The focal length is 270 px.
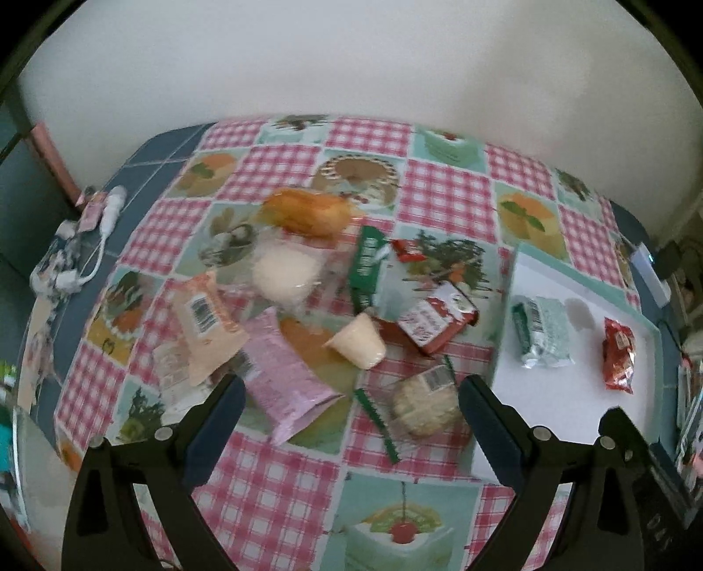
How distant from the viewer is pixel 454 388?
0.185m

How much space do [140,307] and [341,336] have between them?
247 millimetres

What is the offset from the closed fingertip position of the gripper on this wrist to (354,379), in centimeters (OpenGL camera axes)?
(0.4, -2.9, -8.3)

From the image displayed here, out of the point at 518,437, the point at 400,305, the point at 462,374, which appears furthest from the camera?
the point at 400,305

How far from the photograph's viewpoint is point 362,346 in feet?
0.644

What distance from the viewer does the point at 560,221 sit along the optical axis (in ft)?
0.949

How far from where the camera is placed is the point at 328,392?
183 mm

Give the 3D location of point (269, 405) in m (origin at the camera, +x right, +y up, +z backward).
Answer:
(-0.057, -0.073, -0.173)

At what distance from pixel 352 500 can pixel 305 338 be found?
0.466 feet

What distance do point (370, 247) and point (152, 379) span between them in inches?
9.83

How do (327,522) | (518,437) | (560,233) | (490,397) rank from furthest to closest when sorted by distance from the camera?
1. (560,233)
2. (327,522)
3. (490,397)
4. (518,437)

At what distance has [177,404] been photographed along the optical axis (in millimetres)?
182

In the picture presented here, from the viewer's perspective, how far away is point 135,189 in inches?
14.16

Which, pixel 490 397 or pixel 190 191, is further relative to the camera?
pixel 190 191

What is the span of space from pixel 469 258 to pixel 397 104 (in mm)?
301

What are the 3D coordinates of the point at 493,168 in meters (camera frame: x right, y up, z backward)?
(0.210, 0.195, -0.322)

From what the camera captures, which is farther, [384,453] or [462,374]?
[462,374]

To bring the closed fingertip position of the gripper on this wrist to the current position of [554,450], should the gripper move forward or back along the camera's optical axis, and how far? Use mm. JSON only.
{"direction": "back", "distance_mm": 77}

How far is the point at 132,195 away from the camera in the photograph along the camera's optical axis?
35.2cm

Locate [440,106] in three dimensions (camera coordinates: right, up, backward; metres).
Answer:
(0.147, 0.319, -0.339)

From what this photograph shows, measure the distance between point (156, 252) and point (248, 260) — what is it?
148 millimetres

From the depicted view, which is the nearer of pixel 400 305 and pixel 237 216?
pixel 400 305

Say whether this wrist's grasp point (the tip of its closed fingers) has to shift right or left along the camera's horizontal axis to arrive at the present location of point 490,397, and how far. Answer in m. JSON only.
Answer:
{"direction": "right", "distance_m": 0.052}

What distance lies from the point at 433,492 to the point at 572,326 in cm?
22.4

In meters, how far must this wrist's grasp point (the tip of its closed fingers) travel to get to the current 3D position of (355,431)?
0.092

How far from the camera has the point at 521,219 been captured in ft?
0.949

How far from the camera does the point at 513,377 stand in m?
0.203
